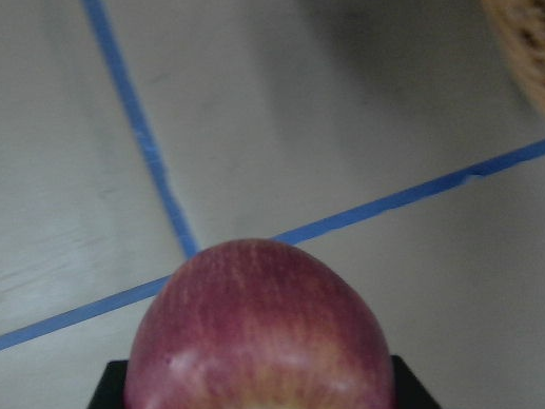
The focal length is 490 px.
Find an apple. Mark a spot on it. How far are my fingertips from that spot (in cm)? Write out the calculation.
Where the fingertips would meet: pixel (251, 377), depth ≈ 16.0 cm
Apple: pixel (260, 356), depth ≈ 11.0 cm
Forward = object depth - fingertip depth = 11.0 - 16.0 = -5.0 cm
Right of the fingertips ≈ -0.2 cm
Down from the fingertips ≈ -2.3 cm
Distance = √(forward² + right² + down²) = √((-5.0)² + (-0.2)² + (-2.3)²) = 5.5 cm
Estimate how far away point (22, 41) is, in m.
0.26
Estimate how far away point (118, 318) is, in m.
0.32
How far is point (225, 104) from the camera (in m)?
0.28
